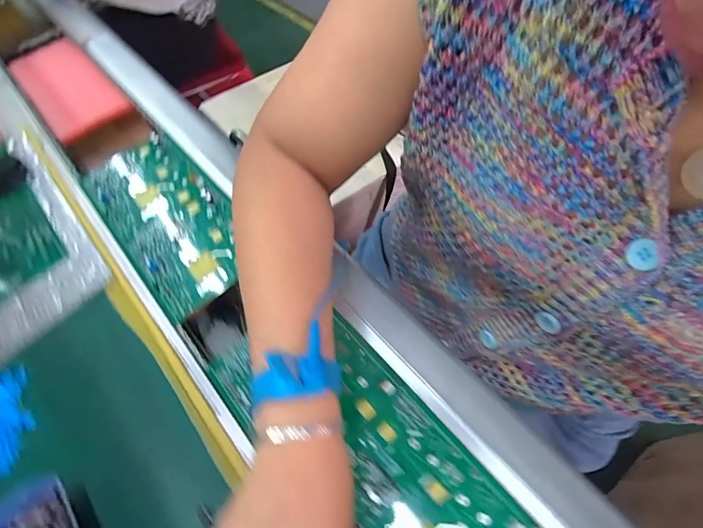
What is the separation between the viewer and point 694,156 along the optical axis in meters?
0.176

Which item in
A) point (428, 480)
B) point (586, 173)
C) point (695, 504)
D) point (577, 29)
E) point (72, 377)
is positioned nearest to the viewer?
point (577, 29)

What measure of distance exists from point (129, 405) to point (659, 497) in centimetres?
86.3

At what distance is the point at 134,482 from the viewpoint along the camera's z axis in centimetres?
29.9

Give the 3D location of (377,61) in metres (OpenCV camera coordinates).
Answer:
(0.017, -0.132, 0.247)

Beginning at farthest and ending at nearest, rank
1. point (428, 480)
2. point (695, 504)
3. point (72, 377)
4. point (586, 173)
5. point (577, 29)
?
point (695, 504), point (72, 377), point (428, 480), point (586, 173), point (577, 29)

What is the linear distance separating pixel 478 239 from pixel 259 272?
15.1cm

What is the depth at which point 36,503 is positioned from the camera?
258mm

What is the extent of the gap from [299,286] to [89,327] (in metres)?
0.237

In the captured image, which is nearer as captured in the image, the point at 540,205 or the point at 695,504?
the point at 540,205

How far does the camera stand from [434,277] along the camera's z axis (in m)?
0.356

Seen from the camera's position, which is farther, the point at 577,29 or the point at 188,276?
the point at 188,276

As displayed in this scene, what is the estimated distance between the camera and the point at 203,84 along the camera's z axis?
1040 mm

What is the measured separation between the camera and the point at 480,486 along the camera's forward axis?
0.919ft

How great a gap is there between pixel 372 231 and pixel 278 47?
201.6cm

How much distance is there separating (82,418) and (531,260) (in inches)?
14.92

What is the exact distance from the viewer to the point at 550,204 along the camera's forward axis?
0.701 feet

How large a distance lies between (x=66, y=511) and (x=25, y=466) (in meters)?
0.079

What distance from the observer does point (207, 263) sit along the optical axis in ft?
1.312

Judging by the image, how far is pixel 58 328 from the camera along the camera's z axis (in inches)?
14.13

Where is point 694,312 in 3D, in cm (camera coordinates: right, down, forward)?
(18.2, 2.6, 19.7)

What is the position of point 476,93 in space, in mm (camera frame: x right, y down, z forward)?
(71, -96, 212)

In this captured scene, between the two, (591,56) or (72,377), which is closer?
(591,56)
